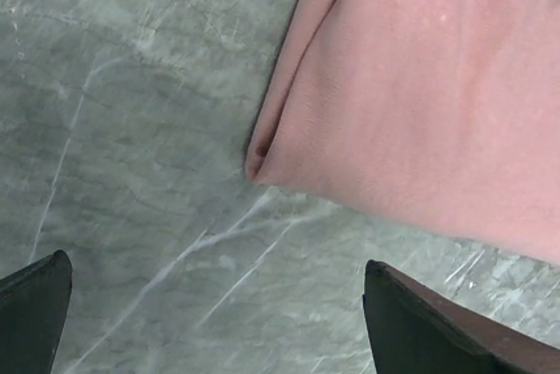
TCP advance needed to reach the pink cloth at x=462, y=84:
8.6 cm
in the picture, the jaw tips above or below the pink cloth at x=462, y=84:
Below
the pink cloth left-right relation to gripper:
Right
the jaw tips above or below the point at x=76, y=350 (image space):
Above
